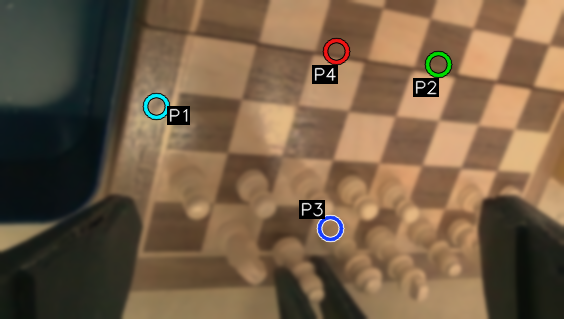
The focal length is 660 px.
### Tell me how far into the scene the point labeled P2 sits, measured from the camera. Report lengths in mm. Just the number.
359

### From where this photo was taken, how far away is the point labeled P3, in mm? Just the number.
386

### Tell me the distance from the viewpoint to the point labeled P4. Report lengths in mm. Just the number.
331

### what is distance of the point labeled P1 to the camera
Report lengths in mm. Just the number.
312

